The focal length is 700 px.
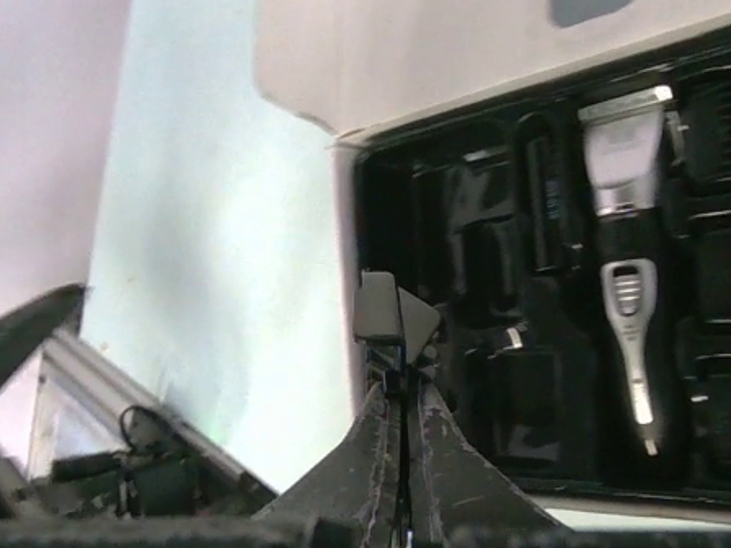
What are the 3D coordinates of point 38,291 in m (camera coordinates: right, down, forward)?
(-0.361, 0.020, 0.800)

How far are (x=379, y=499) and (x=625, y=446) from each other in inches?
10.63

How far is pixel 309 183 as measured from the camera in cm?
53.1

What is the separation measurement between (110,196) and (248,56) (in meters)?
0.239

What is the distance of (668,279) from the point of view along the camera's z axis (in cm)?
30.5

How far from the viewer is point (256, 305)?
0.571m

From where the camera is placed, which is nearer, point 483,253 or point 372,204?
point 483,253

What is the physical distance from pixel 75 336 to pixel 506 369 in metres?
0.568

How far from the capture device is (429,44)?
1.276 feet

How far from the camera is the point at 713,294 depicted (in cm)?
29.1

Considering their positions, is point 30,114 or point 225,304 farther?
point 30,114

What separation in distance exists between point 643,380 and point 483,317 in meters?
0.092

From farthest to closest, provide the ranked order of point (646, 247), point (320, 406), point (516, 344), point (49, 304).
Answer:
point (320, 406)
point (516, 344)
point (646, 247)
point (49, 304)

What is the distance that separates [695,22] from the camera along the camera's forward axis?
0.288m

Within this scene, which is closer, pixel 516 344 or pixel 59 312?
pixel 59 312

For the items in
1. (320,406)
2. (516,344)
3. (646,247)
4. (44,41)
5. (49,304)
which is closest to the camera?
(49,304)

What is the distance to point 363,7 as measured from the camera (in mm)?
431

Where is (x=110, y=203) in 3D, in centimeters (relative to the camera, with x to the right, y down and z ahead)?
(-25.5, -7.0, 72.7)

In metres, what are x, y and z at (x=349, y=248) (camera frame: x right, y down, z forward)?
(-0.008, -0.015, 0.423)

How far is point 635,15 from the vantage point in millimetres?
307

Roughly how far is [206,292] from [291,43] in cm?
26.8

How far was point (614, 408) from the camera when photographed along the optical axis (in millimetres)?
322

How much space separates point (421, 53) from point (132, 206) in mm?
402
